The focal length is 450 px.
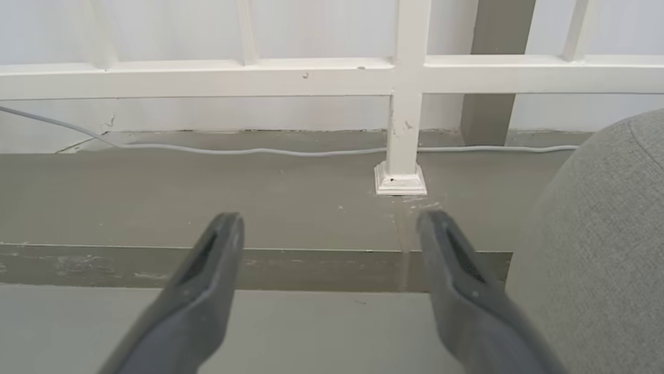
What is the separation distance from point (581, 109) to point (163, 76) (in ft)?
2.323

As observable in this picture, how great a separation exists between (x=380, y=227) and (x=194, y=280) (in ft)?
1.690

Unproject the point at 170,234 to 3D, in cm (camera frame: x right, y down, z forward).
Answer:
(-21.8, 6.5, 58.9)

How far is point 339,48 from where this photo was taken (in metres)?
0.812

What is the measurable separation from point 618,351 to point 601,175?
109 mm

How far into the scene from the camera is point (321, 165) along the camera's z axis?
2.394 ft

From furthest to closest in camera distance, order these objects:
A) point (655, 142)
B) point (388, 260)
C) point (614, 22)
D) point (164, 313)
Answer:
point (614, 22), point (388, 260), point (655, 142), point (164, 313)

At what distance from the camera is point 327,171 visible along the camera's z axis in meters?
0.714

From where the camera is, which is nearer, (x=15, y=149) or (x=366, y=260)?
(x=366, y=260)

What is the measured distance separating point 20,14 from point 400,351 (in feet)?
2.857

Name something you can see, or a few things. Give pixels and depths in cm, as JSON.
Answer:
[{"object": "white railing", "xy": [315, 75], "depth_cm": 57.0}]

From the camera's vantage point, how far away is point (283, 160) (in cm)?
74.9

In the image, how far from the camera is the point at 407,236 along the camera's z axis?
574 mm

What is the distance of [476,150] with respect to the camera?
0.764 m

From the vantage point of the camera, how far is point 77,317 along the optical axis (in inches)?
22.17

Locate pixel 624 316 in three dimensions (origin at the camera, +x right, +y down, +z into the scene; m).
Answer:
(0.148, 0.066, 0.228)

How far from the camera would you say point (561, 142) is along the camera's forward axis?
0.793 metres

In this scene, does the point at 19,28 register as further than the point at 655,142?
Yes
